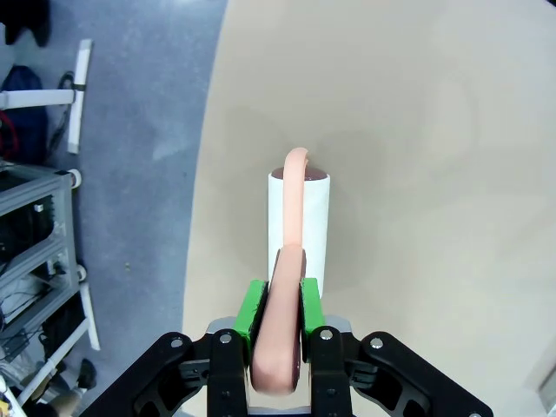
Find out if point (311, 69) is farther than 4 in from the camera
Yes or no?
Yes
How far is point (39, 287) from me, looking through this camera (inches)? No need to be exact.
About 46 in from the camera.
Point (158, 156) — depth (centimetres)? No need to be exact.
About 115 cm.
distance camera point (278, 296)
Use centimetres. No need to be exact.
It's 14 cm away.
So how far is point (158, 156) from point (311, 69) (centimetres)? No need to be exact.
Looks like 105 cm.
